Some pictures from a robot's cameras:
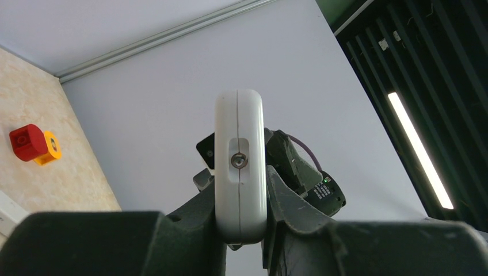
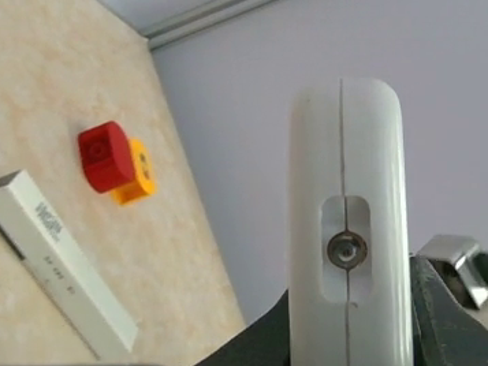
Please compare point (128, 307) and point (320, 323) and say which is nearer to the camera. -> Point (320, 323).
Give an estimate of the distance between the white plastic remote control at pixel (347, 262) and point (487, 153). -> 0.81 meters.
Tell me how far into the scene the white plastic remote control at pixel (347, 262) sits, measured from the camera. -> 0.08 meters.
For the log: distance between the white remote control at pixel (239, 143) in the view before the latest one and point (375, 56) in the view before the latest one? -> 2.66 meters.
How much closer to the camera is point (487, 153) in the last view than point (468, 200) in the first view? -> 1.23 meters.
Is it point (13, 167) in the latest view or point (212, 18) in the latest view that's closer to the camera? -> Point (13, 167) in the latest view.
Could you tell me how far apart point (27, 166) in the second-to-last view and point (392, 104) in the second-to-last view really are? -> 2.57 meters.
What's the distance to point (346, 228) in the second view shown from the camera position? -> 0.08 meters.
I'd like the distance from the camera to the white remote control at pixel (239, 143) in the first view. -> 0.08 meters.
